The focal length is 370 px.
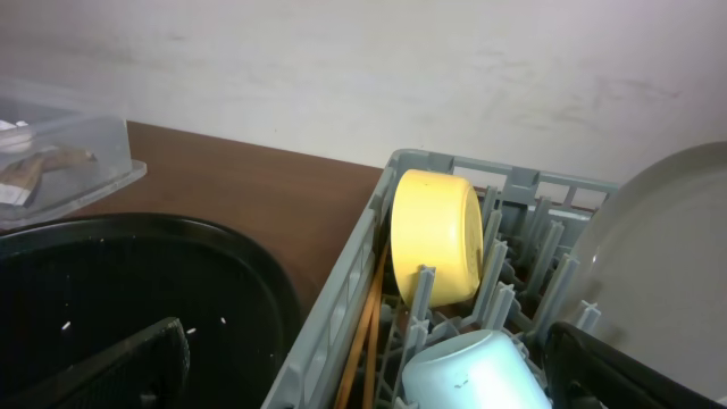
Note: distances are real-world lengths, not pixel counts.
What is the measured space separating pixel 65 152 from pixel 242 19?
33.6cm

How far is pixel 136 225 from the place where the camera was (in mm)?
414

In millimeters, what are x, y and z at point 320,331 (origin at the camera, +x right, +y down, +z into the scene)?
(-21, 68, 195)

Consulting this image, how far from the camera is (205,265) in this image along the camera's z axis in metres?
0.379

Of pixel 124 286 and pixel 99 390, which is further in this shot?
pixel 124 286

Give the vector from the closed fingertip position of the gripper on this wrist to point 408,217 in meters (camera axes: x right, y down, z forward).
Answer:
(0.035, -0.025, 0.170)

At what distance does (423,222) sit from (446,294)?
5.8cm

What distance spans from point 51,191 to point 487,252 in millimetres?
503

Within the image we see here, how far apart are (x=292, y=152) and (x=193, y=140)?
0.630 ft

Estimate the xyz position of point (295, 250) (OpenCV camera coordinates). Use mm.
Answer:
(-74, 54, 425)

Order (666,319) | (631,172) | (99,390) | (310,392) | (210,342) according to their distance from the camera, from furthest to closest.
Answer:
(631,172) > (210,342) > (666,319) > (310,392) > (99,390)

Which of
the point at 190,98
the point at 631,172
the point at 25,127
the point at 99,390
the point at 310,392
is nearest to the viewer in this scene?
the point at 99,390

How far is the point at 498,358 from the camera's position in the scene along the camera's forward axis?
0.170 meters

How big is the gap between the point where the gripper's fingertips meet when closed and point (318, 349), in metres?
0.113

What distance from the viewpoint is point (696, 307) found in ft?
0.770

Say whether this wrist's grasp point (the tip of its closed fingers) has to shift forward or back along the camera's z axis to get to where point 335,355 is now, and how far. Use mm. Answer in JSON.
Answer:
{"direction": "forward", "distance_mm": 134}

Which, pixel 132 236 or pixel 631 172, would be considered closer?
pixel 132 236

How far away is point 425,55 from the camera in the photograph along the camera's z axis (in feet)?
1.828

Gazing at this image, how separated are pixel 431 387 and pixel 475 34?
0.505 m

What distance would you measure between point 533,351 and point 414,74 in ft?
1.397

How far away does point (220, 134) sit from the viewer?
0.712m

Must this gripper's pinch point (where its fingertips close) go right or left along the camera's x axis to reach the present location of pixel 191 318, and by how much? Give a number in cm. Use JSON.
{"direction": "left", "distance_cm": 14.7}

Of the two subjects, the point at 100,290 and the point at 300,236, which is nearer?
the point at 100,290

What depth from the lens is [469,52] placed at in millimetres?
540

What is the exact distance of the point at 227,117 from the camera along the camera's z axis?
2.271 feet

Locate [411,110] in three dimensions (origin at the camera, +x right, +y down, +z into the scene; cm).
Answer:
(8.3, -15.0, 59.7)

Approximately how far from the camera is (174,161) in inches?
23.68
